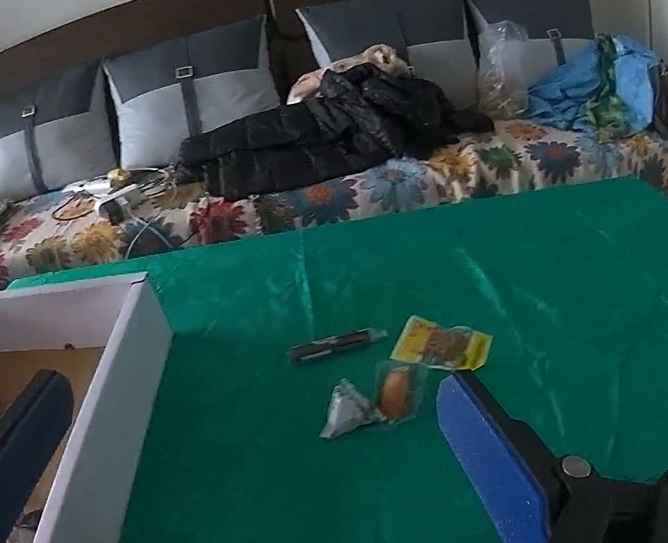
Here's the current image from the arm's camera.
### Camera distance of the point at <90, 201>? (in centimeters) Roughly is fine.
113 centimeters or so.

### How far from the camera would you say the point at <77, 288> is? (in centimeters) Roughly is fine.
Estimated at 47 centimeters.

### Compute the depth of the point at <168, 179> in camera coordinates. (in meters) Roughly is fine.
1.18 meters.

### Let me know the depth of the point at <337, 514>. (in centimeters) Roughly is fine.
Somewhere near 33 centimeters.

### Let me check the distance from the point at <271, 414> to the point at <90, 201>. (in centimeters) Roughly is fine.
About 102 centimeters apart.

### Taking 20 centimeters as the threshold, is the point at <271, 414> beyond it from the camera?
yes

